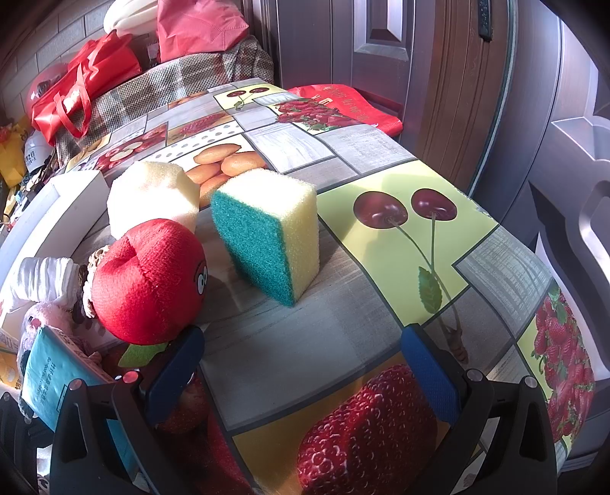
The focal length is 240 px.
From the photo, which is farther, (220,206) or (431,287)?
(431,287)

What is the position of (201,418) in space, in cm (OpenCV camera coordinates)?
(-4.8, 7.7, 8.7)

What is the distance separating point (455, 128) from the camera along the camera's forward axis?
236 mm

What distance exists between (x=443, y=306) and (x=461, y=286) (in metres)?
0.021

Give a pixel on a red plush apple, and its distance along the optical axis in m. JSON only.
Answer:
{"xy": [149, 281], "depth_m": 0.080}

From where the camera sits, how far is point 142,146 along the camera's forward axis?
0.932 feet

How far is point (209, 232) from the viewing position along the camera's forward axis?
0.158 m

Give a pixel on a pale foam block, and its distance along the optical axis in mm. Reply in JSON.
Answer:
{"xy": [152, 198], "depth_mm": 103}

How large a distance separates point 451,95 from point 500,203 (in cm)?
19.6

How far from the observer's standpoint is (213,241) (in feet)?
0.499

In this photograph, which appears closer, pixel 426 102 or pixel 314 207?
pixel 314 207

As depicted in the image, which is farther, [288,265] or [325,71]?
[325,71]

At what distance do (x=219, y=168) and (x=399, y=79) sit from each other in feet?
1.592

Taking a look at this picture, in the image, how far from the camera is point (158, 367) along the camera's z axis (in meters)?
0.068

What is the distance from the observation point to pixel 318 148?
0.691 feet

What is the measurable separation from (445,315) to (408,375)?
4.0 cm

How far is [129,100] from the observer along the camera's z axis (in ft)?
1.363

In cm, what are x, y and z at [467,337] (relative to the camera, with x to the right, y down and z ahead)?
(9.1, 4.4, 10.1)

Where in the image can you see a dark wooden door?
(381,38)

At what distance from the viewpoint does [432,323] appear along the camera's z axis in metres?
0.109

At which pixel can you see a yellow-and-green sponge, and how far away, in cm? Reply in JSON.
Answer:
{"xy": [270, 235], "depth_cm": 8.6}
